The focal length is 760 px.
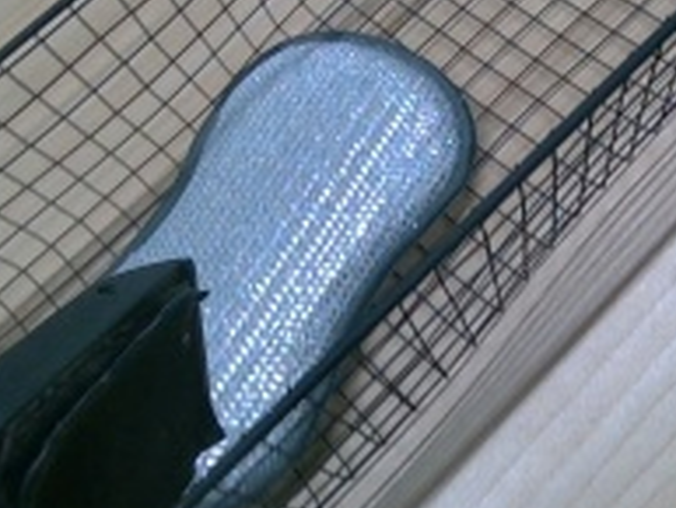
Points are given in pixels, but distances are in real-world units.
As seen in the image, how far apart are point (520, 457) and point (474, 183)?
91 mm

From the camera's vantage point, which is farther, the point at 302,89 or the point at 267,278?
the point at 302,89

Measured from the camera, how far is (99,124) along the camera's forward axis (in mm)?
320

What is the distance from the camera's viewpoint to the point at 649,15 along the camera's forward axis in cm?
25.6

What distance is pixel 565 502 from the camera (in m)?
0.208

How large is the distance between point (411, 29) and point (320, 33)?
0.036 meters

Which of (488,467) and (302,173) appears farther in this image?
(302,173)

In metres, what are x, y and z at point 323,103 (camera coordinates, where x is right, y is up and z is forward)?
(-0.004, 0.051, 0.262)

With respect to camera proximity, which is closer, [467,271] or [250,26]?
[467,271]

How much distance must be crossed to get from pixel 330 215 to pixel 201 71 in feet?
0.349

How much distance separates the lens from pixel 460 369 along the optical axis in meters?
0.233

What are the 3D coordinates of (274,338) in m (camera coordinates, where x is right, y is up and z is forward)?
(-0.018, -0.025, 0.232)

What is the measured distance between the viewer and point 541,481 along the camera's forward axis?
0.698ft

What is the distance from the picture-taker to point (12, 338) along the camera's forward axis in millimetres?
294

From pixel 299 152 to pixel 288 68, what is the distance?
0.120 ft

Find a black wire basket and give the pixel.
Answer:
[635,89]

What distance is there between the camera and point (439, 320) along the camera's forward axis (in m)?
0.240

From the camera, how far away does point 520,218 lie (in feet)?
0.795
